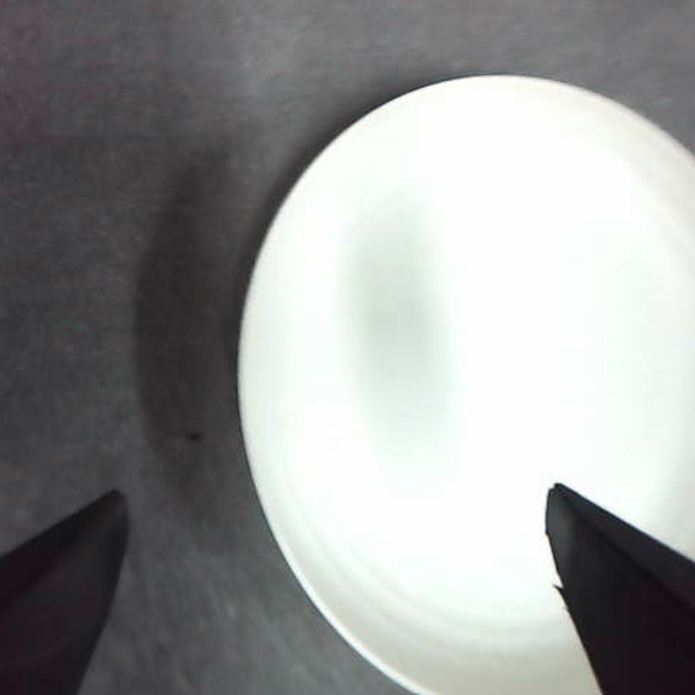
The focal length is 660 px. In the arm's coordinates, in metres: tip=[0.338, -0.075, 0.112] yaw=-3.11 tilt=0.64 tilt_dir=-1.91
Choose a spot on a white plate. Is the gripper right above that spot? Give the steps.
White plate: pixel (510, 297)
Spot straight below the gripper: (282, 506)
Error right in the image ≈ 0.087 m
Error up in the image ≈ 0.073 m
Image right, in the arm's axes = (cos(yaw), sin(yaw)) = (cos(-3.11), sin(-3.11)) = (-1.000, -0.032)
Image up, in the arm's axes = (-sin(yaw), cos(yaw)) = (0.032, -1.000)
Move = error right · image right + error up · image up = 0.087 · (-1.000, -0.032) + 0.073 · (0.032, -1.000) = (-0.085, -0.076) m
New position = tip + move = (0.338, -0.075) + (-0.085, -0.076) = (0.253, -0.151) m
Distance to move = √((-0.085)² + (-0.076)²) = 0.114 m
Lined up (within 0.02 m)? 0.114 ≥ 0.02, so no
